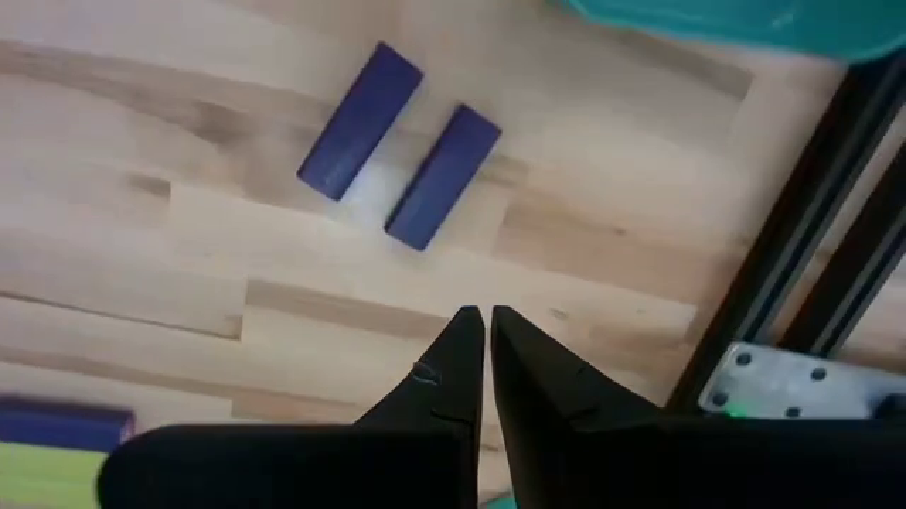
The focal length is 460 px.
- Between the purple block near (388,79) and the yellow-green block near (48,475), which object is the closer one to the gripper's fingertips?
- the purple block
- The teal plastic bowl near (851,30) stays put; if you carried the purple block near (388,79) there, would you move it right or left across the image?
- right
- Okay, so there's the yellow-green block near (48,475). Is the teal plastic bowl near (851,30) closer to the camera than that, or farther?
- closer
